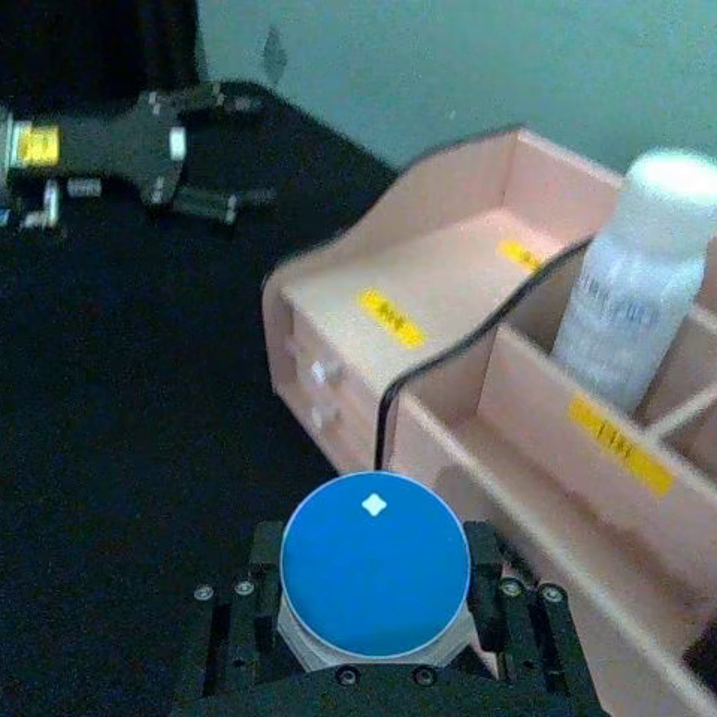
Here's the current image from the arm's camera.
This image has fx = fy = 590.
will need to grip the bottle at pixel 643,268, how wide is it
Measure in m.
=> 0.04 metres.
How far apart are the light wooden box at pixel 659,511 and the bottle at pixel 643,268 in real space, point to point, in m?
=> 0.10 metres.
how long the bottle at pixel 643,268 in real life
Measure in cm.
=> 10 centimetres.
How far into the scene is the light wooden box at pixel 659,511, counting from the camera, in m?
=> 0.23 metres.
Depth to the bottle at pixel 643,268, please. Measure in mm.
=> 216 millimetres.
